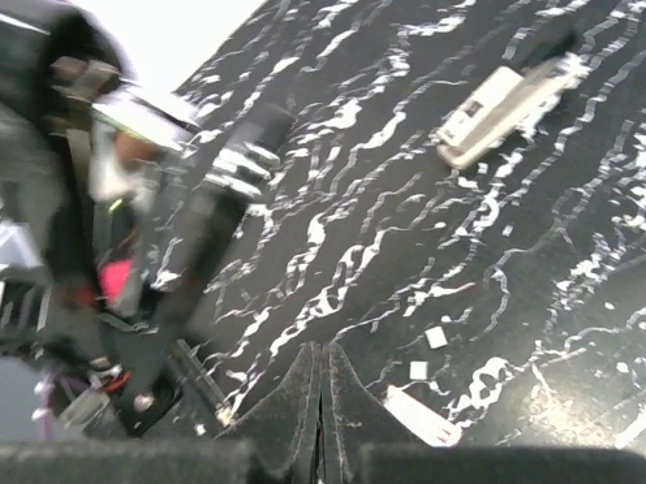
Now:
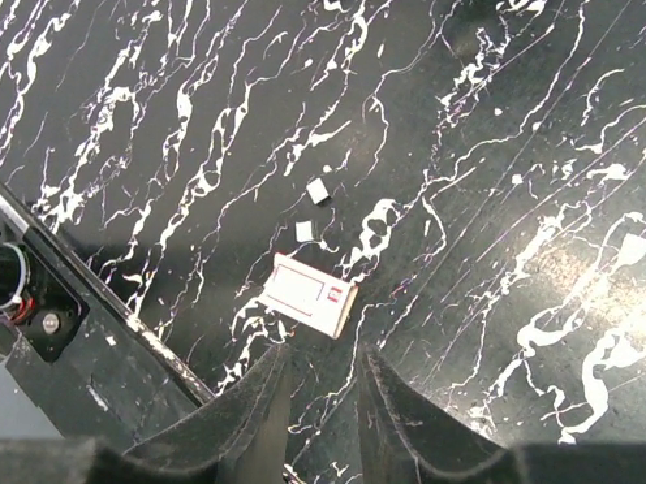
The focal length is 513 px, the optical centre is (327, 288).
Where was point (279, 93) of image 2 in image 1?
[408, 243]
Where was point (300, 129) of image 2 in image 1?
[424, 279]
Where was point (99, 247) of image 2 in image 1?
[207, 339]
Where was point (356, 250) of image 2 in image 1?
[464, 398]
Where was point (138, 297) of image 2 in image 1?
[239, 394]
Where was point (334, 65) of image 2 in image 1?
[463, 232]
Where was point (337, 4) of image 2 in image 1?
[473, 184]
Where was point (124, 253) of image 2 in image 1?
[232, 350]
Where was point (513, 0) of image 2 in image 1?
[628, 218]
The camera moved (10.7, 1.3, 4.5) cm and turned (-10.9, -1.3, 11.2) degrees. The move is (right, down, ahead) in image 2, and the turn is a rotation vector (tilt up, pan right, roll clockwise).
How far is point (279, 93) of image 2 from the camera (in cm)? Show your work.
In image 1: (408, 243)
Lens distortion: small
Corrected for the turn = (408, 243) rotated by (10.9, 1.3, -11.2) degrees = (403, 125)
Disparity in x = 403 − 279 = 124 px
Pixels from centre = 403 − 327 = 76 px
Depth = (focal length × move right − pixels from centre × move ahead) / disparity = (513 × 10.7 − 76 × 4.5) / 124 = (5489.1 − 342) / 124 = 5147.1 / 124 = 41.5 cm
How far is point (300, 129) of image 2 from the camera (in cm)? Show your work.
In image 1: (424, 279)
Lens distortion: small
Corrected for the turn = (424, 279) rotated by (10.9, 1.3, -11.2) degrees = (425, 160)
Disparity in x = 425 − 300 = 125 px
Pixels from centre = 425 − 327 = 98 px
Depth = (focal length × move right − pixels from centre × move ahead) / disparity = (513 × 10.7 − 98 × 4.5) / 125 = (5489.1 − 441) / 125 = 5048.1 / 125 = 40.4 cm
